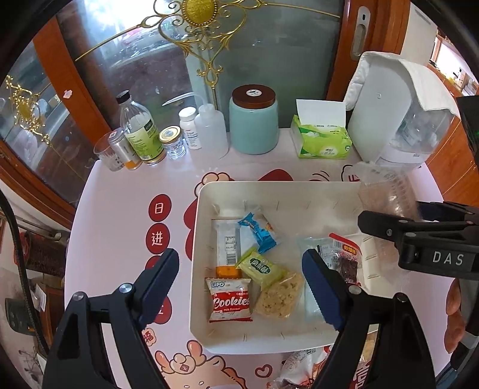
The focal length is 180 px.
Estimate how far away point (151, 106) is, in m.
0.370
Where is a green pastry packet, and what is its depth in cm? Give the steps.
Position in the image: (262, 270)
Edges: (251, 279), (268, 260)
Apparent size = √((268 − 251)² + (279 − 260)²) = 25 px
Real size ≈ 3.8 cm
Distance from the camera = focal length × real size / apparent size = 180 × 3.8 / 25 = 27.4 cm
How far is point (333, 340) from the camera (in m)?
0.165
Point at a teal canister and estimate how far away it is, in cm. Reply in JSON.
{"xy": [253, 104], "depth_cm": 30.1}
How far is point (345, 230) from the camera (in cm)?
31.0
